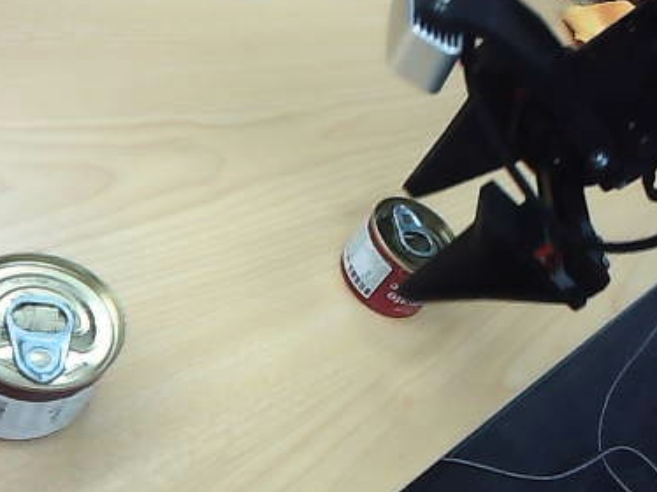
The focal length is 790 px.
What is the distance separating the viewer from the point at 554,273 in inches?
13.07

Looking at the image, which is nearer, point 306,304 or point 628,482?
point 306,304

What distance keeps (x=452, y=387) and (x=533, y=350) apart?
7.8 centimetres

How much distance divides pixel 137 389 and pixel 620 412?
1.602 metres

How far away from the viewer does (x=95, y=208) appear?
37.0 centimetres

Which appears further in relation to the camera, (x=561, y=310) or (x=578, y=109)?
(x=561, y=310)

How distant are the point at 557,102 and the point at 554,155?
2.7 cm

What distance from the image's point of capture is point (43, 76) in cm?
41.1

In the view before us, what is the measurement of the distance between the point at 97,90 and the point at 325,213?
0.136 m

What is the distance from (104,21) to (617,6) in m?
0.625

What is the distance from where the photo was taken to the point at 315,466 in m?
0.335

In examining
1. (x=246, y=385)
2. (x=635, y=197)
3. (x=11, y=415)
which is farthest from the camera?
(x=635, y=197)

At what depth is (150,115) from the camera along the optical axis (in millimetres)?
432

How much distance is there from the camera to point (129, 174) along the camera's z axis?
0.394 metres

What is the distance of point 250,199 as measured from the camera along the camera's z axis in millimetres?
426

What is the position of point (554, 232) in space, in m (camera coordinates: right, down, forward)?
(0.092, -0.005, 0.319)

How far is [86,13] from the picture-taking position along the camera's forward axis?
463 millimetres

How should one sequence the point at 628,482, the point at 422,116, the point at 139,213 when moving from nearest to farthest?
1. the point at 139,213
2. the point at 422,116
3. the point at 628,482

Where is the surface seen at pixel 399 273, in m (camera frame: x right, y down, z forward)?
(0.036, 0.014, 0.396)

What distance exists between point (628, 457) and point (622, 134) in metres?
1.476

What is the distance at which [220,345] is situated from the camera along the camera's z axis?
35.3 centimetres

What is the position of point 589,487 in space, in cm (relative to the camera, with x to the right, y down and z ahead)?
(50.2, 46.5, 150.8)

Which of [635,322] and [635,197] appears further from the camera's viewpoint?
[635,322]
